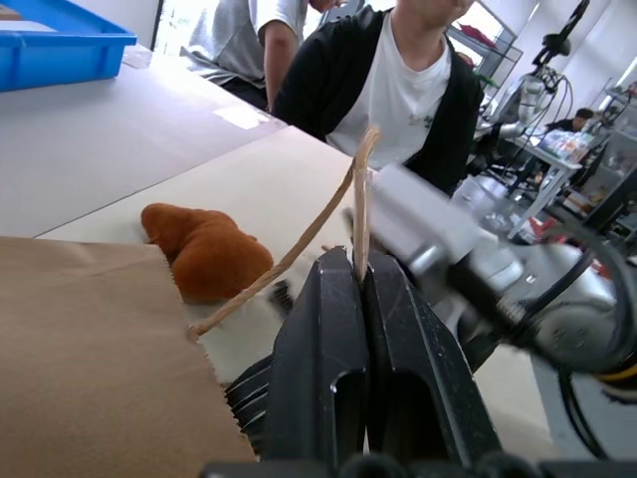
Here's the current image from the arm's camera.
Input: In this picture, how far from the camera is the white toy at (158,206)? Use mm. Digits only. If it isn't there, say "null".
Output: null
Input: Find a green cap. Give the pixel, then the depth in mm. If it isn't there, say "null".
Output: null
Input: which one is more distant the seated person at (397,90) or the spot at (436,323)
If it isn't there, say "null".
Output: seated person at (397,90)
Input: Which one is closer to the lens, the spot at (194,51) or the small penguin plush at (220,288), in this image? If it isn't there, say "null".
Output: null
